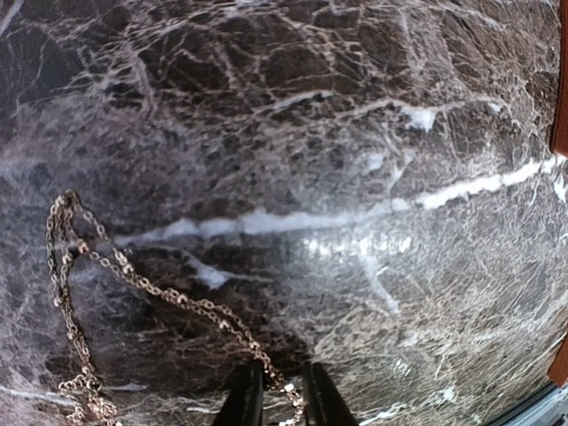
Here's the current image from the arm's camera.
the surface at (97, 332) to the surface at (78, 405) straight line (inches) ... 2
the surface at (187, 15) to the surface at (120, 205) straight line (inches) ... 2
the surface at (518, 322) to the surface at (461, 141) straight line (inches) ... 5
